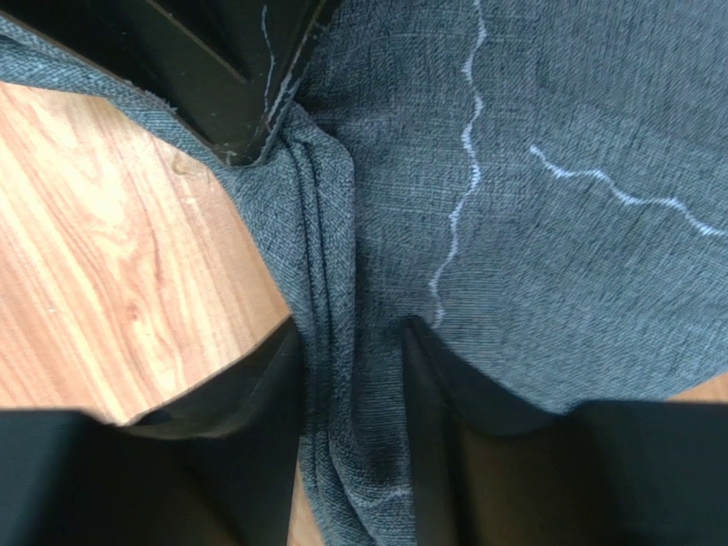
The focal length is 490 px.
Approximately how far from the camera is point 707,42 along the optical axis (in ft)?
0.515

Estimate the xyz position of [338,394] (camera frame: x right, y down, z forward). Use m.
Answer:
(-0.007, 0.034, 0.138)

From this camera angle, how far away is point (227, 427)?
6.7cm

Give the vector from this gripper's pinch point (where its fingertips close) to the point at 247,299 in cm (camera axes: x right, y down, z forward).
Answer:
(-3.3, -0.8, 0.5)

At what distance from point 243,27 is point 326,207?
54mm

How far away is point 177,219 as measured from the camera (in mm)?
149

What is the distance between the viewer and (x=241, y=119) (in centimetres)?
11.0

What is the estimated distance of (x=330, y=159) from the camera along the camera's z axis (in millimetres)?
132

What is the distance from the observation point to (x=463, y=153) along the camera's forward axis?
0.145 m

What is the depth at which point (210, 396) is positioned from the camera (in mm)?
84

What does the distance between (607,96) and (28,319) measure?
19.4cm

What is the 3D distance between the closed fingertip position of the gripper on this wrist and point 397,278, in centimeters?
2.1

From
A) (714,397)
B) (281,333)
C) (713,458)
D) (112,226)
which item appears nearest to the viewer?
(713,458)

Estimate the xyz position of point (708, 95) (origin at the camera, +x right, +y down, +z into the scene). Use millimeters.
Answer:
(111, -57, 159)

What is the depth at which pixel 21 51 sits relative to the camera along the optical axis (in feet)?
0.387

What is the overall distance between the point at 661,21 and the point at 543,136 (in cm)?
5.5

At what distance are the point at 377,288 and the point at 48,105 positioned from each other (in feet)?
0.367

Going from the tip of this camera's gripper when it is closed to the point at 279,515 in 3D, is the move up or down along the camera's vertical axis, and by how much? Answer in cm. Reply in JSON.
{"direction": "down", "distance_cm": 3.5}

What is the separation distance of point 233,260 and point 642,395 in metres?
0.142

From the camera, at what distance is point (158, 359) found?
15.4 cm

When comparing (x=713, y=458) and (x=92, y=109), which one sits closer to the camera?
(x=713, y=458)

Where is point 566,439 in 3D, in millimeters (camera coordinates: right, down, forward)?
(16, 14, 40)

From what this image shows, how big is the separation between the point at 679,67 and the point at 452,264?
0.318ft

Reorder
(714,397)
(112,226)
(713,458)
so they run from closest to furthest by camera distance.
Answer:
(713,458)
(112,226)
(714,397)

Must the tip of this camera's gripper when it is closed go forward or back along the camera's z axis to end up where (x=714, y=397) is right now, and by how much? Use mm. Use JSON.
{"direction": "forward", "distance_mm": 27}

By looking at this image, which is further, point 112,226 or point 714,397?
point 714,397
